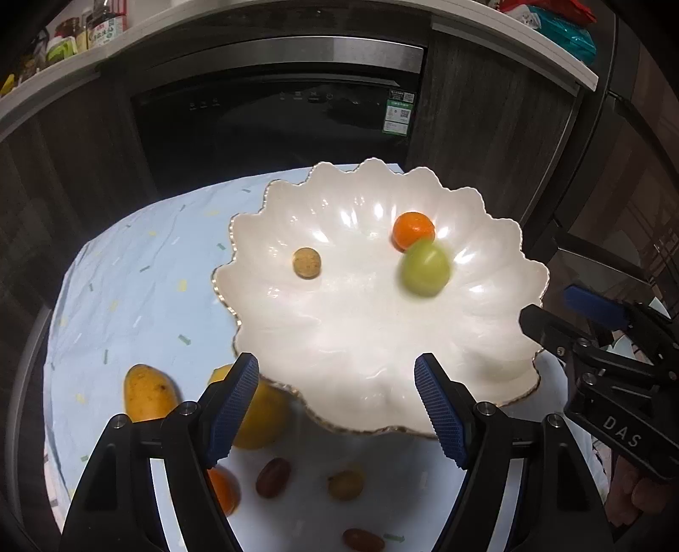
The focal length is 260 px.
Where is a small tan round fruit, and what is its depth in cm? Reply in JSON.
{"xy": [307, 262], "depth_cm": 23.0}
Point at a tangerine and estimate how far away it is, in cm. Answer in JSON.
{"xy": [413, 229], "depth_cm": 25.1}
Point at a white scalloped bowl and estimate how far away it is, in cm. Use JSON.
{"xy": [374, 340], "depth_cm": 21.0}
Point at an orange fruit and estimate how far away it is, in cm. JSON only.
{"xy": [223, 488], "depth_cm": 12.1}
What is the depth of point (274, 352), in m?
0.167
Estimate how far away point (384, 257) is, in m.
0.268
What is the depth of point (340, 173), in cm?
27.2
